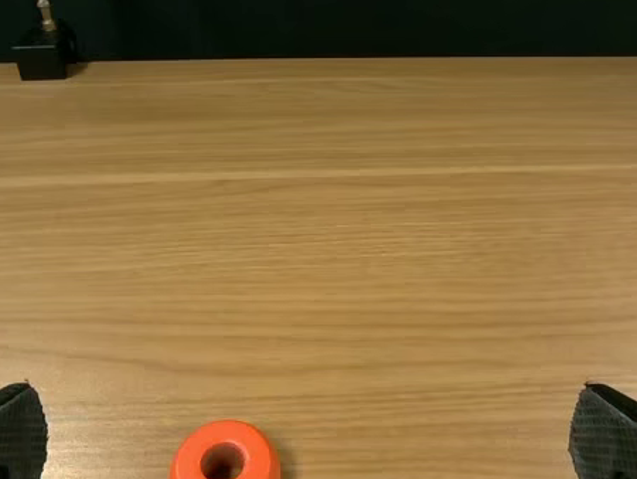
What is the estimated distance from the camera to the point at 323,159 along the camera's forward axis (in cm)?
43.2

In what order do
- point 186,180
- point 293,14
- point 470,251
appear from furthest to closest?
point 293,14, point 186,180, point 470,251

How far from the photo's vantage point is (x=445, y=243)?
35.6 cm

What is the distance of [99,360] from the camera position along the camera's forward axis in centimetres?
27.9

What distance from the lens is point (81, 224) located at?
0.363 m

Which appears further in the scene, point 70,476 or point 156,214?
point 156,214

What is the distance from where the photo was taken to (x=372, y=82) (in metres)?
0.545

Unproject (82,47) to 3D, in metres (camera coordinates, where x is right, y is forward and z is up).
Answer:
(-0.306, 0.692, 0.250)

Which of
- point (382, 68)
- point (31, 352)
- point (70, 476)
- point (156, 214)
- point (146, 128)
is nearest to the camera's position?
point (70, 476)

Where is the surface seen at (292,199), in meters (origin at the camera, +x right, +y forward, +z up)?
(-0.019, 0.389, 0.029)

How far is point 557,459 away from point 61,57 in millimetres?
546

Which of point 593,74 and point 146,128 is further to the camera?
point 593,74

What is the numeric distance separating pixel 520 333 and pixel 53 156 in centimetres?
36.4

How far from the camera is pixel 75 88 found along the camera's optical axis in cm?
52.5

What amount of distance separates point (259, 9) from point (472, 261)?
469 millimetres

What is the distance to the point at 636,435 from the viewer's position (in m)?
0.078

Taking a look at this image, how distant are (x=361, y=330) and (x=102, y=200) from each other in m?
0.210

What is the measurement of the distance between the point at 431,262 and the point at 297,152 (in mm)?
155

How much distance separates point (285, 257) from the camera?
0.343 m

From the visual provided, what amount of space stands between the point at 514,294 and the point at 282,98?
0.292 meters

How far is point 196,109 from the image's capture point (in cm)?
49.4

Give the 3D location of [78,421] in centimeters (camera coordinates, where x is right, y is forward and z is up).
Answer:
(-11.0, 25.2, -8.4)

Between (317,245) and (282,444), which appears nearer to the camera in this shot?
(282,444)
